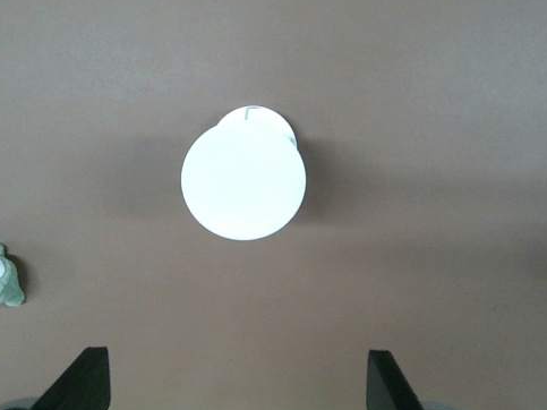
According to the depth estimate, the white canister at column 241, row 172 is 409 mm from the camera.
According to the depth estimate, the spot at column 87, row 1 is 584 mm from the camera.
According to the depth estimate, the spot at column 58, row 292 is 668 mm from the camera.
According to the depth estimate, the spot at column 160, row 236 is 648 mm from the camera.
